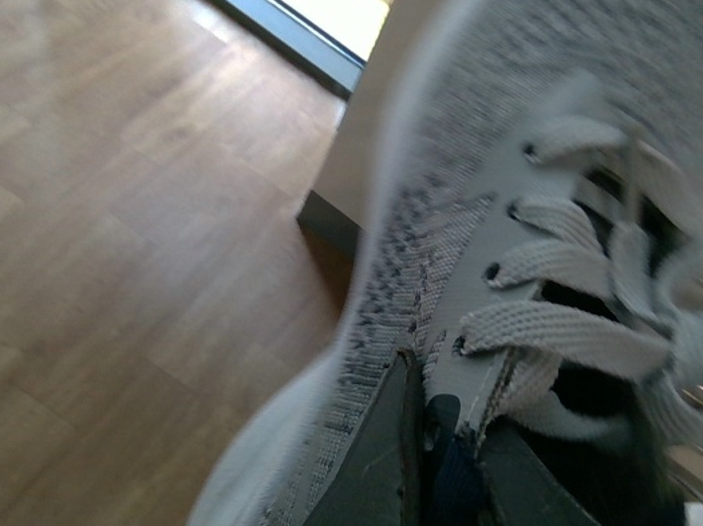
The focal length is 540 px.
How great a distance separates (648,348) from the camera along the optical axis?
8.8cm

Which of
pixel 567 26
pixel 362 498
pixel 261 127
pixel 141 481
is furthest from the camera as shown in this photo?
pixel 261 127

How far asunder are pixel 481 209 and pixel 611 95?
0.136 feet

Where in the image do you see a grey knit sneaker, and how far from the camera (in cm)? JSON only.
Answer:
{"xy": [533, 192], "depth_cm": 10.0}

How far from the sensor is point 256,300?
851 mm

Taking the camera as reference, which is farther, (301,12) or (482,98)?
(301,12)

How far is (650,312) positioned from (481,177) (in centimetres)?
4.1

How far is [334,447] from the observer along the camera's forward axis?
11.0cm

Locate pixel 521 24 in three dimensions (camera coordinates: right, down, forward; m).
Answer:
(0.037, -0.052, 0.114)

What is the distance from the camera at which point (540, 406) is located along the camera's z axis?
0.081m

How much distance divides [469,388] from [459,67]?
72mm

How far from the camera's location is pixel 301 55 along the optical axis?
3.518 feet

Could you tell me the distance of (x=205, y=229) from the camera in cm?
87.8

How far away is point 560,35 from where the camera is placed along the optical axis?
0.113m

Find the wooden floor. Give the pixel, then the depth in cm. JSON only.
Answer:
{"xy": [105, 192], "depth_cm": 85.7}

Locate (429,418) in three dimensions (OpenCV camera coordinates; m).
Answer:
(0.011, 0.023, 0.078)

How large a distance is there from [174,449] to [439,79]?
727 millimetres

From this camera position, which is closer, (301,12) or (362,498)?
(362,498)

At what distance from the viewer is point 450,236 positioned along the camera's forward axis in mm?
105
